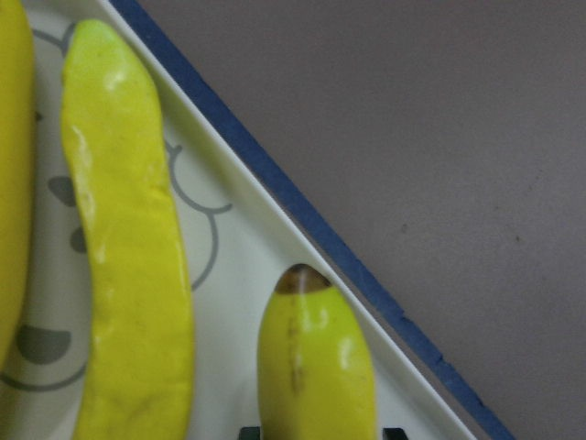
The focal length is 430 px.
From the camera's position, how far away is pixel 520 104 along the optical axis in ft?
0.758

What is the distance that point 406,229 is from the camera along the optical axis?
0.202 m

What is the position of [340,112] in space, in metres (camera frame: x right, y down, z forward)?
(0.021, -0.050, 0.192)

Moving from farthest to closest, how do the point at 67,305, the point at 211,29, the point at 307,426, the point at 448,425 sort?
the point at 448,425 → the point at 211,29 → the point at 67,305 → the point at 307,426

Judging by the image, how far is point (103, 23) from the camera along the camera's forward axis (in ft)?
0.493

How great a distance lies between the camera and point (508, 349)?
0.221 m

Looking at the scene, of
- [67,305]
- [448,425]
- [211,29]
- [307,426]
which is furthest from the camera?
[448,425]

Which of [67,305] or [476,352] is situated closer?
[67,305]

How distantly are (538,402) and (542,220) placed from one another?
0.322ft

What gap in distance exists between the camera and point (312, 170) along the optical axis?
0.186m

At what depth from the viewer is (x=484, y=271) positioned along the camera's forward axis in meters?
0.218

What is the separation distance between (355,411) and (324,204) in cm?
9.2

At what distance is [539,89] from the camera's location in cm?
23.7

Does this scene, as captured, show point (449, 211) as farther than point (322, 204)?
Yes

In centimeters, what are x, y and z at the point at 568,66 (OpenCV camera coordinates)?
(15.9, -9.1, 24.6)

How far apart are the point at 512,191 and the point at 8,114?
224 mm

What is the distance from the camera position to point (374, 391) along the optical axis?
125 millimetres

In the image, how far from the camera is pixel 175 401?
0.132 metres

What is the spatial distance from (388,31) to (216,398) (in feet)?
0.590

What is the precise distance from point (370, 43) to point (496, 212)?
4.23 inches

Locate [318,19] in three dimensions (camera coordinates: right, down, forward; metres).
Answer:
(0.011, -0.090, 0.190)

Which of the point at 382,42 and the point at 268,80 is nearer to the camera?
the point at 268,80

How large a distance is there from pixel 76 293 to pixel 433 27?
201mm
